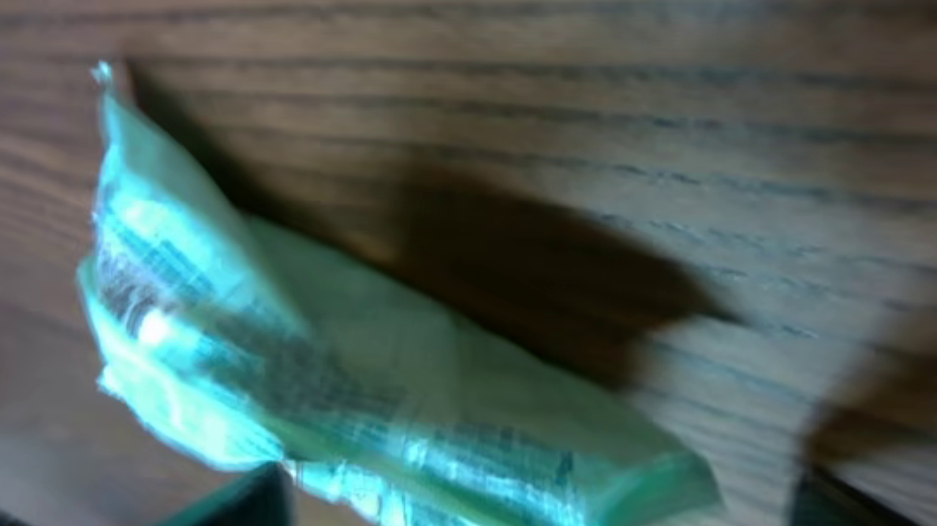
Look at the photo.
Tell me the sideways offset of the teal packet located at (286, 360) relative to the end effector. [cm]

Roughly 4.0 cm to the left.

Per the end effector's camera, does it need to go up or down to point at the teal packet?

In the picture, up.

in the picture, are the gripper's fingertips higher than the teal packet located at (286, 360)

No.

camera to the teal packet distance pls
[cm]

That's 9.0 cm.

